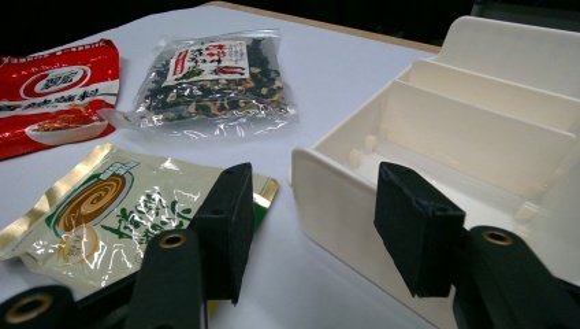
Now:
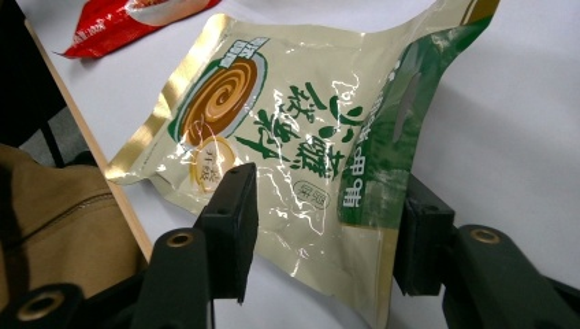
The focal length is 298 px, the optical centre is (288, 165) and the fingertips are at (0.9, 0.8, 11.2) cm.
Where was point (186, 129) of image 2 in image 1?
[62, 220]
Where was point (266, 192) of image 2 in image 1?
[117, 260]
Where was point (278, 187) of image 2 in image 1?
[126, 256]
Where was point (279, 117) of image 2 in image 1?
[135, 212]
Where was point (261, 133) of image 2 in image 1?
[120, 222]
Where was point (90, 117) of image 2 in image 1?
out of view
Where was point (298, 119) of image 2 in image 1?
[148, 214]
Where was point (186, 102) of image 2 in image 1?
[66, 201]
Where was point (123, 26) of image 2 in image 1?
[19, 142]
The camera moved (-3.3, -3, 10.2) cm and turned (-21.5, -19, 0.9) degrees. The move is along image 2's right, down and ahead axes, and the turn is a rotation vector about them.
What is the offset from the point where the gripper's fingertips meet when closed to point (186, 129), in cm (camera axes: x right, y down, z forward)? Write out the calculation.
In image 1: (62, 220)
Lens distortion: small
Corrected for the turn = (62, 220) rotated by (21.5, 19, -0.9) degrees = (190, 108)
Disparity in y = 108 − 129 = -21 px
Pixels from centre = 108 − 165 = -57 px
Depth = (focal length × move down − pixels from centre × move ahead) / disparity = (298 × (-3) − (-57) × 10.2) / (-21) = (-894 − (-581.4)) / (-21) = -312.6 / (-21) = 14.9 cm
Right of the camera = (x − centre x) × depth / focal length = (186 − 288) × 14.9 / 298 = -5.1 cm
Down from the camera = (y − centre y) × depth / focal length = (129 − 165) × 14.9 / 298 = -1.8 cm
Offset = (right, down, depth) − fingertips = (-5.1, -1.8, 14.9) − (0.9, 0.8, 11.2) = (-6.0, -2.6, 3.7) cm
Would the fingertips close on that exact spot? no
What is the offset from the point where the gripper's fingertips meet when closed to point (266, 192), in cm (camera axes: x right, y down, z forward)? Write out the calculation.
In image 1: (117, 260)
Lens distortion: small
Corrected for the turn = (117, 260) rotated by (21.5, 19, -0.9) degrees = (236, 142)
Disparity in y = 142 − 192 = -50 px
Pixels from centre = 142 − 165 = -23 px
Depth = (focal length × move down − pixels from centre × move ahead) / disparity = (298 × (-3) − (-23) × 10.2) / (-50) = (-894 − (-234.6)) / (-50) = -659.4 / (-50) = 13.2 cm
Right of the camera = (x − centre x) × depth / focal length = (266 − 288) × 13.2 / 298 = -1.0 cm
Down from the camera = (y − centre y) × depth / focal length = (192 − 165) × 13.2 / 298 = 1.2 cm
Offset = (right, down, depth) − fingertips = (-1.0, 1.2, 13.2) − (0.9, 0.8, 11.2) = (-1.9, 0.4, 2.0) cm
Would the fingertips close on that exact spot? no
